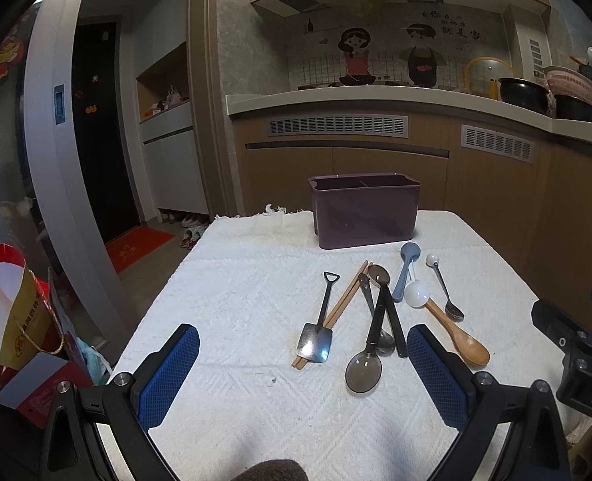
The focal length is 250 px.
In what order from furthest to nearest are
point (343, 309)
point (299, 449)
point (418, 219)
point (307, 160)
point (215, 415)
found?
point (307, 160) > point (418, 219) > point (343, 309) > point (215, 415) > point (299, 449)

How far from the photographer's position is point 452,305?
0.263 metres

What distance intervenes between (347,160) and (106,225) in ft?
7.055

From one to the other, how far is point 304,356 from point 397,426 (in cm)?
11.6

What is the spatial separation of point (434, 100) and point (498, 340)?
29.43 inches

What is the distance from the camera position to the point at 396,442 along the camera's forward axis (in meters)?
0.135

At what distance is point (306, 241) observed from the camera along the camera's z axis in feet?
1.465

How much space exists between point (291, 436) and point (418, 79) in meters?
1.527

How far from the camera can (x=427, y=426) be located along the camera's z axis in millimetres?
141

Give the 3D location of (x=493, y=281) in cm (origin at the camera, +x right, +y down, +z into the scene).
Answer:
(31.0, 5.9, 29.0)

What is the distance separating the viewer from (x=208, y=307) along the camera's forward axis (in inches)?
12.09

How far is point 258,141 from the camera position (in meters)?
1.066

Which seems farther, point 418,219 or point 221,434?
point 418,219

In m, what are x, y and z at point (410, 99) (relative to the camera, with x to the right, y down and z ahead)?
(0.374, -0.477, 0.662)

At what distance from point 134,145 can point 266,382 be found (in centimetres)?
237.0

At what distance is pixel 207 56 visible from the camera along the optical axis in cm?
83.2

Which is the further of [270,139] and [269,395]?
[270,139]

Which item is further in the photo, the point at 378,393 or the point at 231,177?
the point at 231,177

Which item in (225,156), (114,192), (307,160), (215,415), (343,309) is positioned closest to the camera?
(215,415)

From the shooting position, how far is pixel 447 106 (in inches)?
24.26

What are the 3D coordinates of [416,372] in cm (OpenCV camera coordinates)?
(11.6, 12.7, 19.3)

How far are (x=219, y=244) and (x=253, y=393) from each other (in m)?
0.323

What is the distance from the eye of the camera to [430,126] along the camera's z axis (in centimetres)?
69.0
